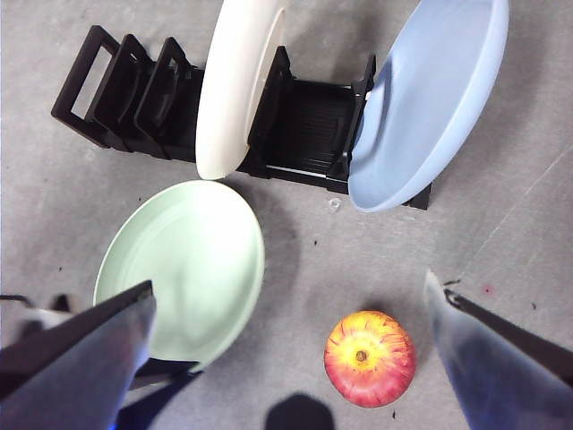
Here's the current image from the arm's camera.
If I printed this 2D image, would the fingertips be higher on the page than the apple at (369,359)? Yes
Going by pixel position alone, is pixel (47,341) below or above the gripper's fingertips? Below
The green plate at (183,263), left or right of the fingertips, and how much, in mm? Left by 116 millimeters
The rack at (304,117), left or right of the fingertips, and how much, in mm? Right by 13 millimeters
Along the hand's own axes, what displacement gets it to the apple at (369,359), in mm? Right by 57 millimeters, down by 138 millimeters, forward by 126 millimeters
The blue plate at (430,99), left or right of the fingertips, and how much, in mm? Right by 106 millimeters
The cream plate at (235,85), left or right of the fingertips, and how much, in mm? Left by 40 millimeters
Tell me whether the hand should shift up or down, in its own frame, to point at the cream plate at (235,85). Up
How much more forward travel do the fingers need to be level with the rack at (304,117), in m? 0.332 meters
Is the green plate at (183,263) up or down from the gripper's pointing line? Down
